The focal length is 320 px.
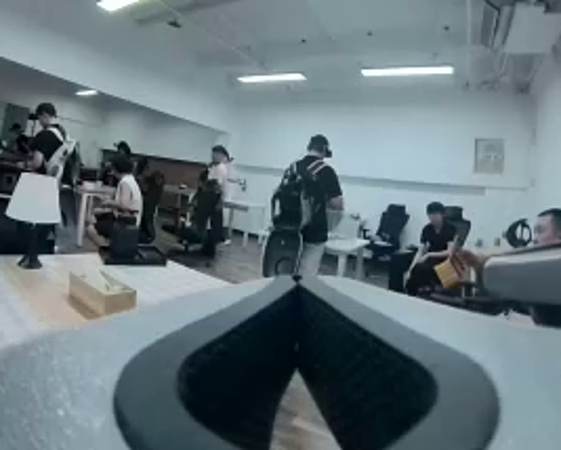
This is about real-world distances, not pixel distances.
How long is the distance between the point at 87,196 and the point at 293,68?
379.3cm

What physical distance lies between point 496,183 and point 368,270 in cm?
241.8

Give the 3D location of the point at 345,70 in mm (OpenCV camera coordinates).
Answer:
(1084, -2519, 4735)

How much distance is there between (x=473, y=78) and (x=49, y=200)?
5.286 metres

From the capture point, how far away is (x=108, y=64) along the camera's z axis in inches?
154.30

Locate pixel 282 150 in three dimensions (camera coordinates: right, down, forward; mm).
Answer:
(30, -1381, 5851)

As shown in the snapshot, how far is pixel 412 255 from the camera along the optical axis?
11.867 ft

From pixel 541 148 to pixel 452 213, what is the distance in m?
1.856

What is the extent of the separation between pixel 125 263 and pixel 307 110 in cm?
483.2

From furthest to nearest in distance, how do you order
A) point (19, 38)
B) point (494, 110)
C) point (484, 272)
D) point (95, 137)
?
point (95, 137), point (494, 110), point (19, 38), point (484, 272)

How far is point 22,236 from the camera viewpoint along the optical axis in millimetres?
1387

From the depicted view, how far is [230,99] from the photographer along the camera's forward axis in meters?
6.120

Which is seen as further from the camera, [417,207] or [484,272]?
[417,207]

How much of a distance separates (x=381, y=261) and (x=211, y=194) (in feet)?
9.341

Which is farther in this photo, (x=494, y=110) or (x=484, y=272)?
(x=494, y=110)

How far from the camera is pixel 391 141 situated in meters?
4.994

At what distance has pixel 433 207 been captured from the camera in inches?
133.93

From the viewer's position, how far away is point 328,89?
5342mm

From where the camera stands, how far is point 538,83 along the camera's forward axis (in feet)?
11.167

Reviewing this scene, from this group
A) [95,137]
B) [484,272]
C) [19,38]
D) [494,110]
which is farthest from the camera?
[95,137]

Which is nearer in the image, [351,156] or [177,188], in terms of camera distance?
[351,156]

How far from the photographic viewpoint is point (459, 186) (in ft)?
15.230

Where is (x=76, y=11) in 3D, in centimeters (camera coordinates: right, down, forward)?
(-286.9, -265.8, 324.5)
